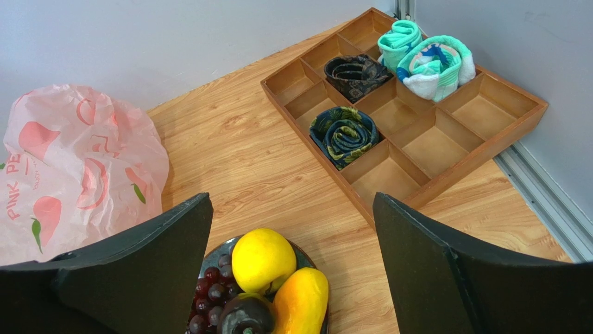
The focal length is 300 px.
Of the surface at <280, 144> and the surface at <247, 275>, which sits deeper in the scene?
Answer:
The surface at <280, 144>.
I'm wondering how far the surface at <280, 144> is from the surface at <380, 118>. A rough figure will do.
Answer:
About 17 cm.
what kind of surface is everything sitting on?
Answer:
light wood-grain tabletop
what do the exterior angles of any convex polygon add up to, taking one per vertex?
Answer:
They always add up to 360 degrees.
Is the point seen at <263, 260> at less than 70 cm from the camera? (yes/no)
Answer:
Yes.
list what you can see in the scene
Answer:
A pink and white plastic bag, a wooden compartment box with rolled cloth items, a dish of fruit, and two black gripper fingers.
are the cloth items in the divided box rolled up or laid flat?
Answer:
rolled up
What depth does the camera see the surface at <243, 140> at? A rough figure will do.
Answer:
About 56 cm.
